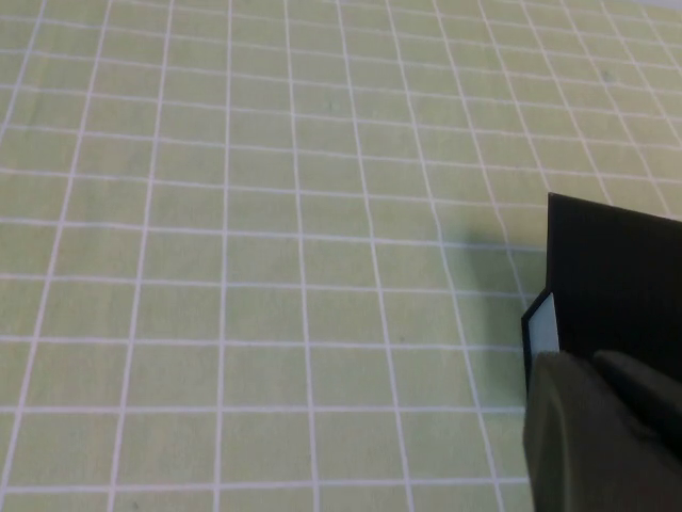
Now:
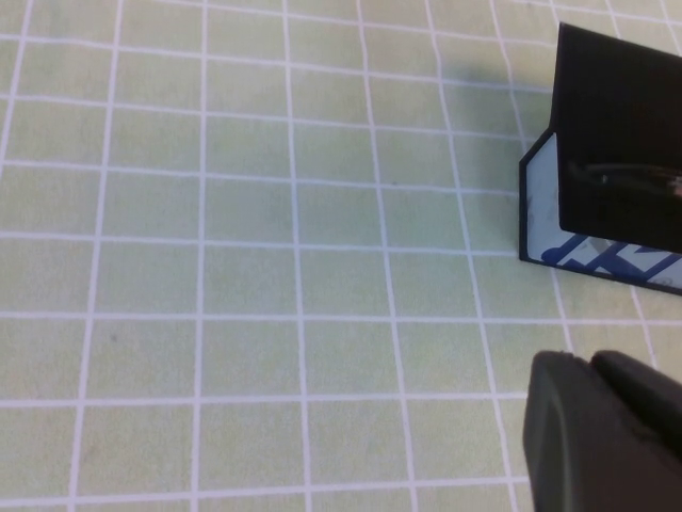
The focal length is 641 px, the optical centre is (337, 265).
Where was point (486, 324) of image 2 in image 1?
[500, 485]
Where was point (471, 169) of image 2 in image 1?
[475, 326]
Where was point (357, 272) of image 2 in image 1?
[370, 434]
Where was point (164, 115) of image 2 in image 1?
[187, 288]
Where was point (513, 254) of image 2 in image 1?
[521, 409]
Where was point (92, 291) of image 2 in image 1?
[114, 464]
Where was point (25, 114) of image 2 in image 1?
[60, 293]
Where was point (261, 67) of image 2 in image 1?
[276, 239]
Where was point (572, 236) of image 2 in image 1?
hidden
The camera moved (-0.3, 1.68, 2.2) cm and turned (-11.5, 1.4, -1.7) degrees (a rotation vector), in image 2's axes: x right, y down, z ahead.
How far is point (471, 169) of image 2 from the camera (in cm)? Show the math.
Same point in image 1: (475, 326)
Lens distortion: small
With the camera's turn undone = (475, 326) rotated by (11.5, -1.4, 1.7) degrees = (459, 201)
Disparity in y = 201 - 169 = 32 px
Pixels from centre = 201 - 265 = -64 px
Depth = (focal length * move down - pixels from centre * move ahead) / disparity = (641 * 1.68 - (-64) * 2.2) / 32 = (1076.88 - (-140.8)) / 32 = 1217.68 / 32 = 38.1 cm
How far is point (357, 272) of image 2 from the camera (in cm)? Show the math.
Same point in image 1: (370, 434)
Lens distortion: small
With the camera's turn undone = (370, 434) rotated by (11.5, -1.4, 1.7) degrees = (350, 302)
Disparity in y = 302 - 272 = 30 px
Pixels from centre = 302 - 265 = 37 px
Depth = (focal length * move down - pixels from centre * move ahead) / disparity = (641 * 1.68 - 37 * 2.2) / 30 = (1076.88 - 81.4) / 30 = 995.48 / 30 = 33.2 cm
